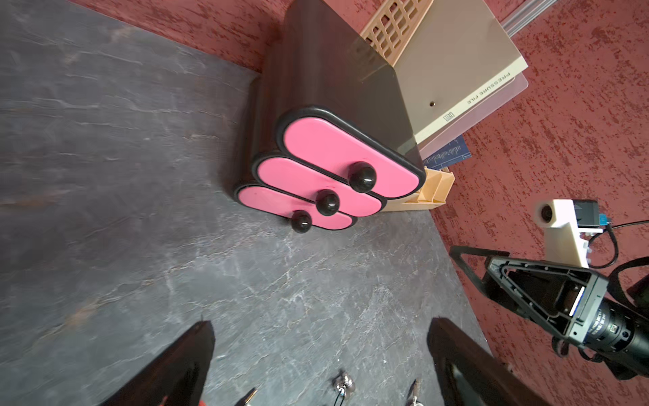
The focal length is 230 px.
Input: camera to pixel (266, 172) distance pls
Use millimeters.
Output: 250 mm
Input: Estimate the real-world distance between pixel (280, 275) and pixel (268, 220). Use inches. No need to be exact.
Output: 3 in
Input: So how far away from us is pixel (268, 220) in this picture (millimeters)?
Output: 330 mm
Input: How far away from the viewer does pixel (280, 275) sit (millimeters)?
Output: 307 mm
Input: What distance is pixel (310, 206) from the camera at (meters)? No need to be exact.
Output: 0.32 m
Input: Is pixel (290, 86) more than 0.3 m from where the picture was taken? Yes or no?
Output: No
